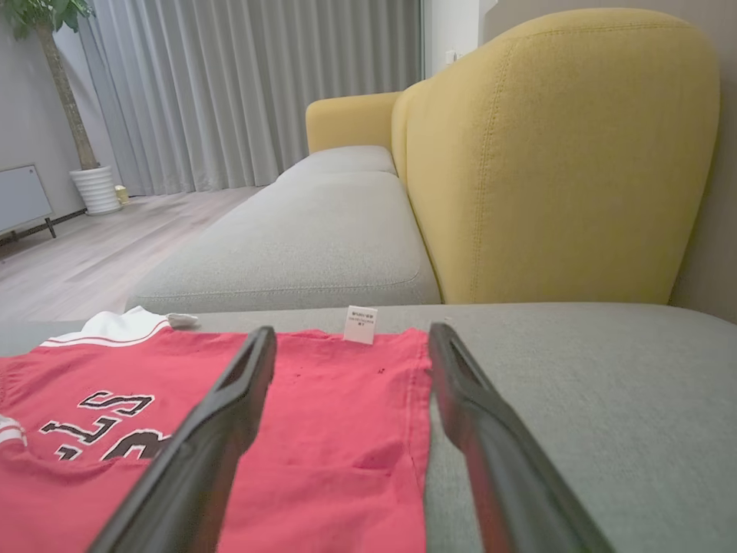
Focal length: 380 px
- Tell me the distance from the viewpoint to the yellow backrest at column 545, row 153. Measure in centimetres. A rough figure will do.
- 48 centimetres
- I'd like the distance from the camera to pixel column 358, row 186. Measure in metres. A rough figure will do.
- 1.23 metres
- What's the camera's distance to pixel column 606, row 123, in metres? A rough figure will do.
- 0.46 metres
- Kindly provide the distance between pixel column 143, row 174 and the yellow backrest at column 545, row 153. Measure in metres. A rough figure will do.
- 4.23 metres
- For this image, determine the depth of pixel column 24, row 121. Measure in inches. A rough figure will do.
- 105 inches
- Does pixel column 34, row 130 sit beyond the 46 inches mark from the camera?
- yes
